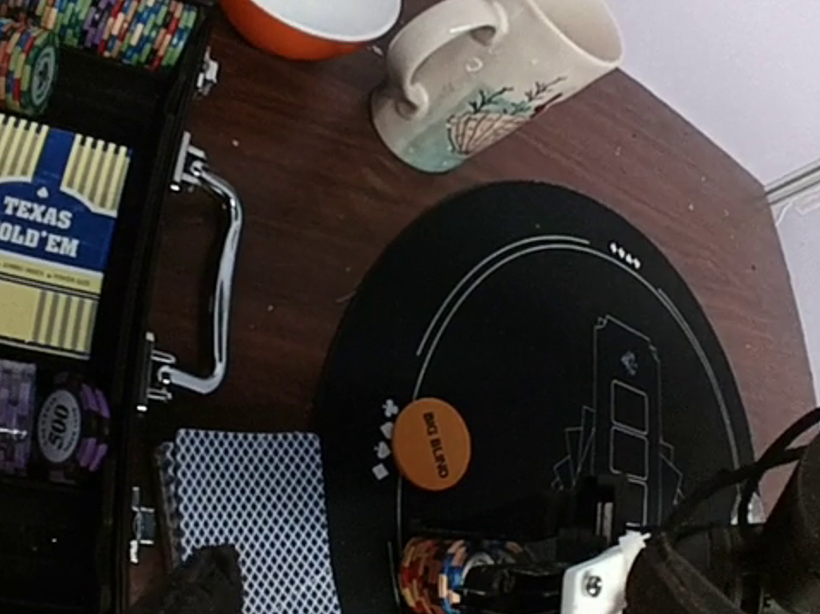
Rotating the picture 90 degrees counterclockwise, which would sit farther left, the mug or the orange disc marked BIG BLIND?
1. the mug 2. the orange disc marked BIG BLIND
1
Sliding a ruler held flat across the picture from its top edge downward, which of the orange disc marked BIG BLIND or the mug does the ruler reach first?
1. the orange disc marked BIG BLIND 2. the mug
2
